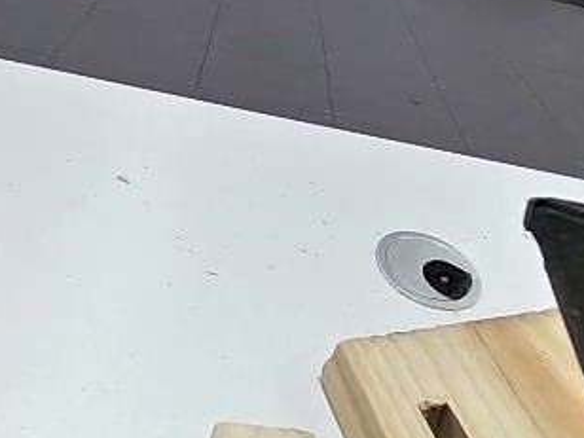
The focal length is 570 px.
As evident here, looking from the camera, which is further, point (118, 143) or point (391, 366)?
point (118, 143)

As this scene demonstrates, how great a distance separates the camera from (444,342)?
0.25 m

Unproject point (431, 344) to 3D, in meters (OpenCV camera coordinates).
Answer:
(0.060, 0.054, 0.250)

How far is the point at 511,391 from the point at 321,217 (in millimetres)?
153

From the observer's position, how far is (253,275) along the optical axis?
0.30 m

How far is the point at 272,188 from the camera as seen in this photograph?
36.5cm

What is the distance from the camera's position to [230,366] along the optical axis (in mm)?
251

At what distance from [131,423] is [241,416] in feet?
0.14

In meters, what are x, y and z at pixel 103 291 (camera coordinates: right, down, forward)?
(-0.088, 0.033, 0.268)

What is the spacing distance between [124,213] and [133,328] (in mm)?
82

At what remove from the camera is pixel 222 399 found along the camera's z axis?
0.24 metres

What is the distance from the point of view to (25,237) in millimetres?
284

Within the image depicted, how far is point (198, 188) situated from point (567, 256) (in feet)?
0.92

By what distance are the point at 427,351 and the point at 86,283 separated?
0.16 metres

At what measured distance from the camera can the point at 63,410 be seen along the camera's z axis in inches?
8.59

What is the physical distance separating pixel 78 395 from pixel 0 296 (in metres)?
0.06

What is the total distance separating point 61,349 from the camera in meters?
0.24

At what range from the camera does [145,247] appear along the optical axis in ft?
0.98

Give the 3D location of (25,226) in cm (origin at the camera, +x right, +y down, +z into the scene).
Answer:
(-13.5, 0.4, 29.0)

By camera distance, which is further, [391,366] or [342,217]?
[342,217]
